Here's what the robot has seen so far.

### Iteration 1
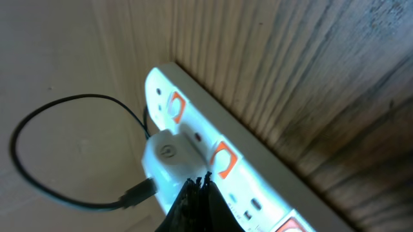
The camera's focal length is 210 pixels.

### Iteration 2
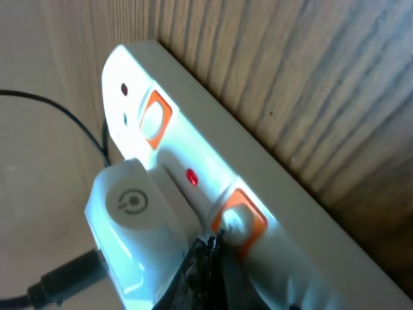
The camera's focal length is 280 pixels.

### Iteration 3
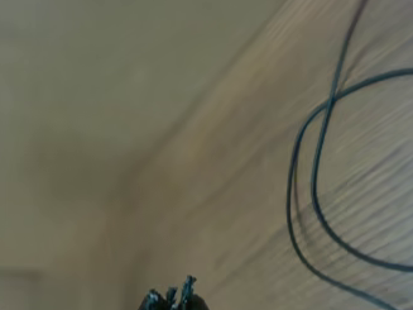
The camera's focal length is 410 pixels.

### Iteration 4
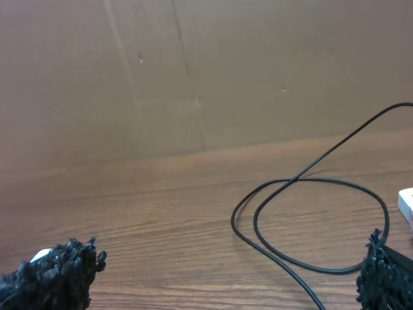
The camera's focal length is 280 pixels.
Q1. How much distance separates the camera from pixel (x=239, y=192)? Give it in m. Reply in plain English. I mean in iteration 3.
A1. Somewhere near 0.538 meters.

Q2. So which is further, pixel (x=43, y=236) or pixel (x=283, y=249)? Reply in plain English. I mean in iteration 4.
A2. Pixel (x=43, y=236) lies farther out.

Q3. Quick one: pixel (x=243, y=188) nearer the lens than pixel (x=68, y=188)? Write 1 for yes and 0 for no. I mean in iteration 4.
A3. 1

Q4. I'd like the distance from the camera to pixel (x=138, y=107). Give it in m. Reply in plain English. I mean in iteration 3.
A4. About 0.670 meters from the camera.

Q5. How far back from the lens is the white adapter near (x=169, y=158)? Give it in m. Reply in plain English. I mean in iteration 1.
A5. 0.132 meters.

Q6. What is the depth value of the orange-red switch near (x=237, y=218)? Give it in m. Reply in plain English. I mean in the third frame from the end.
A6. It's 0.090 meters away.

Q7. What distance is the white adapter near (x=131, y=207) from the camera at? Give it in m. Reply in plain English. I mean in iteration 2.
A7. Roughly 0.092 meters.

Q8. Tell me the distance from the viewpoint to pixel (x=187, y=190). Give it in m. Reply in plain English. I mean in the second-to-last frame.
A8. The camera is 0.634 meters from pixel (x=187, y=190).

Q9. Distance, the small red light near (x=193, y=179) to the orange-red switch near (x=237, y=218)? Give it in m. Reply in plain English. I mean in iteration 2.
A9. 0.023 meters or so.

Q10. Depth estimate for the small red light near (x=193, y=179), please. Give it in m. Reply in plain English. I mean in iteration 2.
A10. About 0.103 meters from the camera.

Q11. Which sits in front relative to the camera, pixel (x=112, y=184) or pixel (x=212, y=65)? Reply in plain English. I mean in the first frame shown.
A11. Looks like pixel (x=212, y=65).

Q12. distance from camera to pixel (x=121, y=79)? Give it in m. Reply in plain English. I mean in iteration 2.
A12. Looks like 0.130 meters.

